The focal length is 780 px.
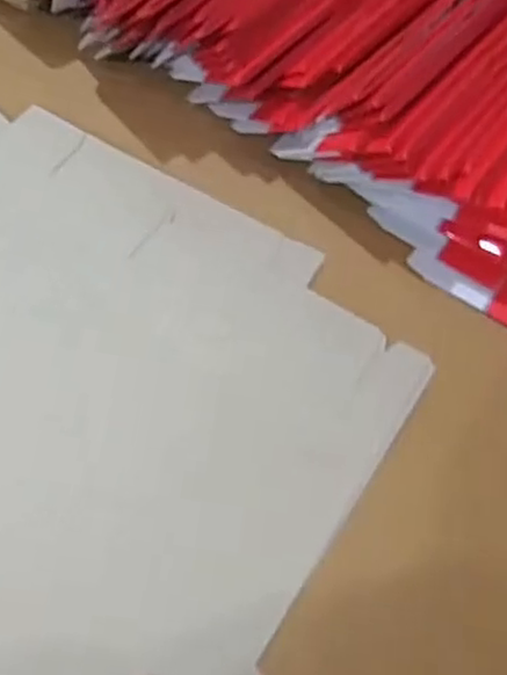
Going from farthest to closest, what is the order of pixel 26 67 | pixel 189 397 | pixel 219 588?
pixel 26 67 > pixel 189 397 > pixel 219 588

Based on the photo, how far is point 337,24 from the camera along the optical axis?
0.54 metres

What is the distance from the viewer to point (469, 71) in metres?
0.49

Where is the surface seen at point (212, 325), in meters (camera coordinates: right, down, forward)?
(-0.026, -0.009, 0.512)

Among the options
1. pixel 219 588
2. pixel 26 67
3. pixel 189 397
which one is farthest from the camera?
pixel 26 67

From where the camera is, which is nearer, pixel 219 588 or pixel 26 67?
pixel 219 588

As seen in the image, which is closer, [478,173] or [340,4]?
[478,173]

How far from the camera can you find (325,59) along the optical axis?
53.0cm

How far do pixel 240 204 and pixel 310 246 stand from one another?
6.3 centimetres

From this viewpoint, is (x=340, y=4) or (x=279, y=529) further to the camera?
(x=340, y=4)

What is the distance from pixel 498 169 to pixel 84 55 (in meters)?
0.36

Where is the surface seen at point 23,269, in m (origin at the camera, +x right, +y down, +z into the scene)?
(-0.154, -0.047, 0.524)

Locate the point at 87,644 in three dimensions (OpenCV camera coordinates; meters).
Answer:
(-0.085, 0.156, 0.433)

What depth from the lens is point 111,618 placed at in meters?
0.44

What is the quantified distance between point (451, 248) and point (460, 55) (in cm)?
13.2

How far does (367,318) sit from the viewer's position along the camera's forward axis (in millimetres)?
525

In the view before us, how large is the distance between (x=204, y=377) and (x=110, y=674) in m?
0.17

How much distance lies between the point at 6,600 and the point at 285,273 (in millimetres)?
254

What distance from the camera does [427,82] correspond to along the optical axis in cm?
48.2

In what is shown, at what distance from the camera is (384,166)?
479mm

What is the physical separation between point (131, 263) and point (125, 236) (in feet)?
0.08

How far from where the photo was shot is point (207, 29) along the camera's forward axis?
51.3cm

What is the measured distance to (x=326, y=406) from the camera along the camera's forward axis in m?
0.49
